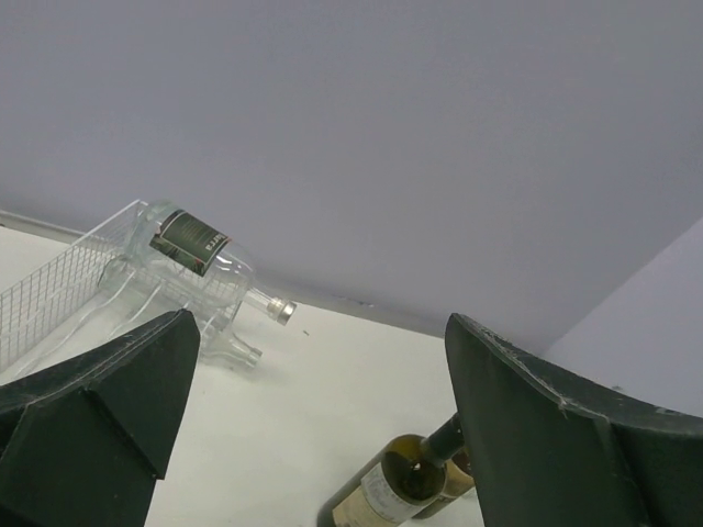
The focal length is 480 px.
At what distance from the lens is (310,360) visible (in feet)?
2.618

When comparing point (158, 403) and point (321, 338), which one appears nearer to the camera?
point (158, 403)

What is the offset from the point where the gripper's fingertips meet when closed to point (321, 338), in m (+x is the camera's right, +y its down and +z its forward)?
(-0.045, 0.116, 0.698)

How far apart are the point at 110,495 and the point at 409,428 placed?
746 millimetres

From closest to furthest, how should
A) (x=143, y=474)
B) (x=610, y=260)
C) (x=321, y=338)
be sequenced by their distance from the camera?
(x=143, y=474) → (x=321, y=338) → (x=610, y=260)

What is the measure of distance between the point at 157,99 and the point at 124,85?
1.73 inches

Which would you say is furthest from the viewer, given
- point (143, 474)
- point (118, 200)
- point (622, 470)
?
point (118, 200)

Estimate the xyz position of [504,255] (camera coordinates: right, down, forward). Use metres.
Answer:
(0.292, -0.016, 0.921)

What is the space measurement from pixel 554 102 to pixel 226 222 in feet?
1.787

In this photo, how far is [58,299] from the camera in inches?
25.03

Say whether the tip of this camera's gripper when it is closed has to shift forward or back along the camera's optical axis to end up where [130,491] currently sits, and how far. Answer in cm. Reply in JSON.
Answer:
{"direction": "back", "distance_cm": 4.9}

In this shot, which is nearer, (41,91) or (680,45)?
(41,91)

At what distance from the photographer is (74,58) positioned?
0.598m

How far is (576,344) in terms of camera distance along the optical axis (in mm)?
1088

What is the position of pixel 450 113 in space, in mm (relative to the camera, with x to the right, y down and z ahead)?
(146, -221, 708)

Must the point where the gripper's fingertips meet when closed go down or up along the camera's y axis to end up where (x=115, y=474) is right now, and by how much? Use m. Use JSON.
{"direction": "down", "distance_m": 0.025}

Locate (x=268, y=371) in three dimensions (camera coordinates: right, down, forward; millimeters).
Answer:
(-131, 170, 742)

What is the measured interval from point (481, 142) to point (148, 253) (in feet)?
1.684

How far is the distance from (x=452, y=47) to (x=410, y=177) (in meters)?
0.205

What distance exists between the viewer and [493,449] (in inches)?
4.11

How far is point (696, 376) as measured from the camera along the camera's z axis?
2.754ft

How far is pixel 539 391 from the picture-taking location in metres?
0.084

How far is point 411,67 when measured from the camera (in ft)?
2.146

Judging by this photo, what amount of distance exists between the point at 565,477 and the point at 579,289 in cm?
103.9

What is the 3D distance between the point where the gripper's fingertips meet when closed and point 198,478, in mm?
528

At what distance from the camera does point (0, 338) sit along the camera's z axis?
535 mm

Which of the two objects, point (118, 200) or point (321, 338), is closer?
point (118, 200)
